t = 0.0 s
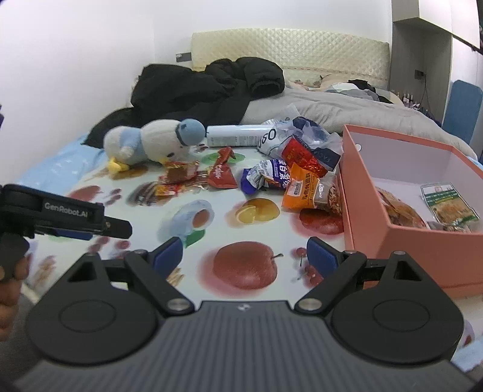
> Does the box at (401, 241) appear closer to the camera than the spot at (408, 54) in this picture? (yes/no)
Yes.
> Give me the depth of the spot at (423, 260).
I'd estimate 155 millimeters.
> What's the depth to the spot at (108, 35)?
Somewhere near 1165 millimeters.
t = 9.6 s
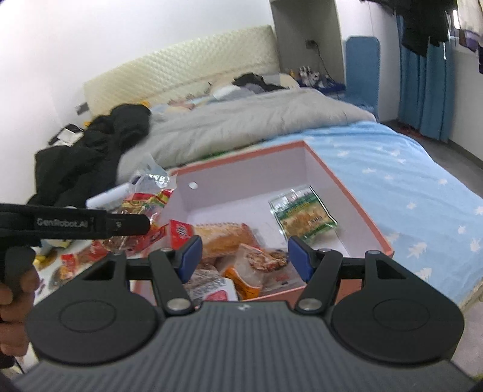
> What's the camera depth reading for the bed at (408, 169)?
It's roughly 485 millimeters from the lens.
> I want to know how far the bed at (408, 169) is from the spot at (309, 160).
Roughly 304 millimeters in a straight line.
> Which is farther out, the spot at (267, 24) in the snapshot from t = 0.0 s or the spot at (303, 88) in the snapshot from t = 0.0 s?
Looks like the spot at (267, 24) in the snapshot from t = 0.0 s.
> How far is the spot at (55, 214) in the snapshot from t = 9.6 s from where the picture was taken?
About 94 millimeters from the camera.
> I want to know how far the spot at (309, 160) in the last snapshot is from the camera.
Maybe 451 millimeters.
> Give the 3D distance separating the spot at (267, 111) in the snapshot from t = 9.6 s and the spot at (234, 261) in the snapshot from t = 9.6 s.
Roughly 644 millimeters in a straight line.
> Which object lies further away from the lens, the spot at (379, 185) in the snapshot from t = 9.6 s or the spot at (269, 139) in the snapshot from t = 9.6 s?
The spot at (269, 139) in the snapshot from t = 9.6 s is deeper.
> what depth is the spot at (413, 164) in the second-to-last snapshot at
Maybe 406 millimeters.
